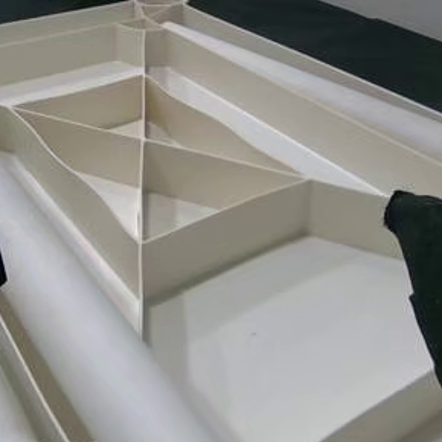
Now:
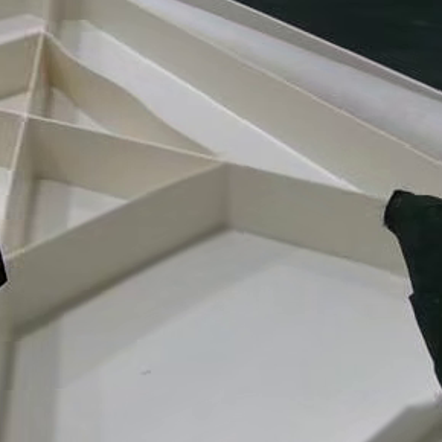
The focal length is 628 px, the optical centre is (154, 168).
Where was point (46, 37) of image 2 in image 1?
[146, 78]
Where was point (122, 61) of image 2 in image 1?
[205, 101]
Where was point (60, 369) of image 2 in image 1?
[190, 327]
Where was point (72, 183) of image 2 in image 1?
[175, 196]
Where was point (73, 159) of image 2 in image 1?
[183, 175]
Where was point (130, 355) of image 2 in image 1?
[242, 321]
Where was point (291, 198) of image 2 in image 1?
[363, 210]
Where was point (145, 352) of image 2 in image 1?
[254, 319]
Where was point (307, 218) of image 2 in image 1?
[375, 226]
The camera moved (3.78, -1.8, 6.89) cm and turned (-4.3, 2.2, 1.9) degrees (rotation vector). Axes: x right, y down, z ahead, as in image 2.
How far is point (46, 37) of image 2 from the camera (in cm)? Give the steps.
Match in image 1: (146, 78)
Lens distortion: small
Without the rotation = (146, 78) rotated by (4.3, -2.2, -1.9) degrees = (118, 30)
Shift in x = 118 - 46 = 72 px
Pixels from centre = 118 - 154 = -36 px
Depth = (focal length · move right - pixels from centre · move ahead) / shift = (628 · 3.78 - (-36) · 6.89) / 72 = (2373.84 - (-248.04)) / 72 = 2621.88 / 72 = 36.4 cm
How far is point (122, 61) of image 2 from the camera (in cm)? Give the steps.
Match in image 1: (205, 101)
Lens distortion: small
Without the rotation = (205, 101) rotated by (4.3, -2.2, -1.9) degrees = (178, 52)
Shift in x = 178 - 122 = 56 px
Pixels from centre = 178 - 154 = 24 px
Depth = (focal length · move right - pixels from centre · move ahead) / shift = (628 · 3.78 - 24 · 6.89) / 56 = (2373.84 - 165.36) / 56 = 2208.48 / 56 = 39.4 cm
